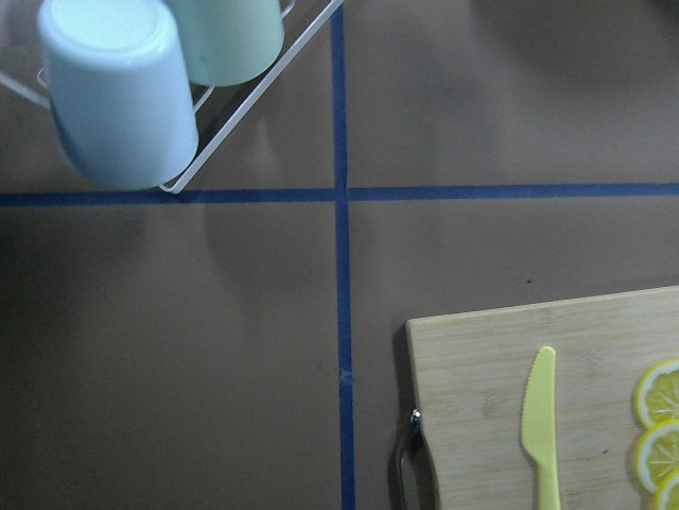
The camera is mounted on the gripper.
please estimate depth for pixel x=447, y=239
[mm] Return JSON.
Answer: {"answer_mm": 359}
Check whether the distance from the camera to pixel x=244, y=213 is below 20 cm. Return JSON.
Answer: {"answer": false}
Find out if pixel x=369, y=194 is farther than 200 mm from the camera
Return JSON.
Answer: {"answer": true}
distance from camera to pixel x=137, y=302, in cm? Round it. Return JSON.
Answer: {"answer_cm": 35}
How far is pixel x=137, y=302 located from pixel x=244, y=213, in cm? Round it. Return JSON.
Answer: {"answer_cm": 10}
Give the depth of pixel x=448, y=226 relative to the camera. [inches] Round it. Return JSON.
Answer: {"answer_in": 14}
